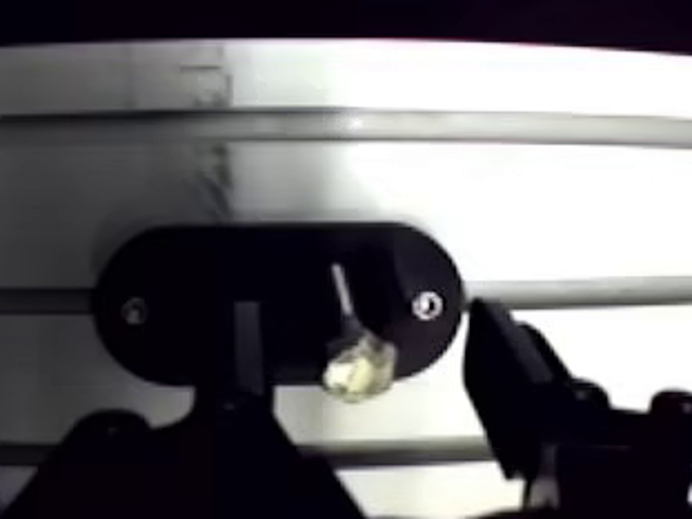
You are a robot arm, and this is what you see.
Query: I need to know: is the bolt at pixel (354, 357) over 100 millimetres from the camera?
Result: Yes.
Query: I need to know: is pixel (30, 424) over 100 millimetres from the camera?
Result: Yes.
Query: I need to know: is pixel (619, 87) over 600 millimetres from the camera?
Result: No.
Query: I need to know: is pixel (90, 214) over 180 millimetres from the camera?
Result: Yes.
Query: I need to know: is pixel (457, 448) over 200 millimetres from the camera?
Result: Yes.
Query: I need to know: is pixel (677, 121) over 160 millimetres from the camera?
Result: Yes.
